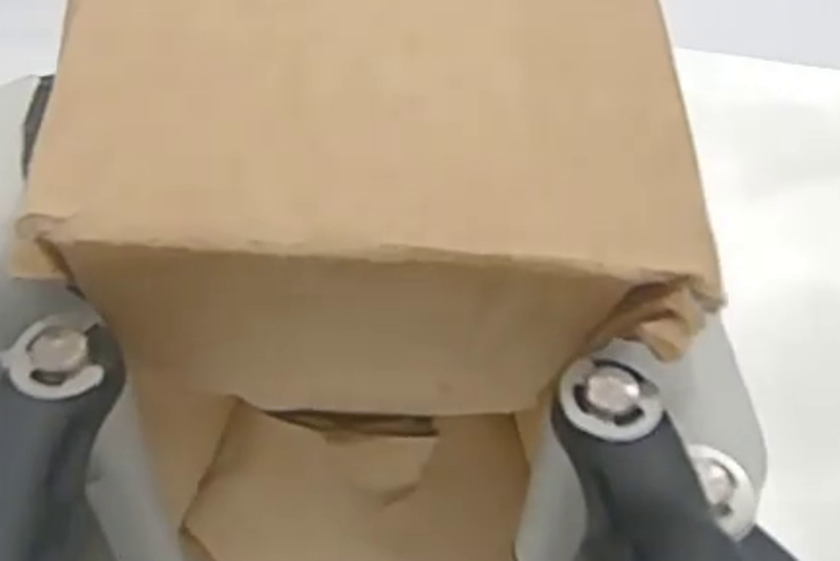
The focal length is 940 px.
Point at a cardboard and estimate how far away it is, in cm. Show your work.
Position in the image: (370, 155)
Opposite edges: (33, 156), (706, 215)
Size in the image = √((706 − 33)² + (215 − 156)²) = 676 px
Real size ≈ 6.7 cm
Depth = focal length × real size ÷ size in the image = 940 × 6.7 ÷ 676 = 9.3 cm
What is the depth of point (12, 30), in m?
1.980
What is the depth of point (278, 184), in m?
0.092
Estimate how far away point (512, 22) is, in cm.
10.1
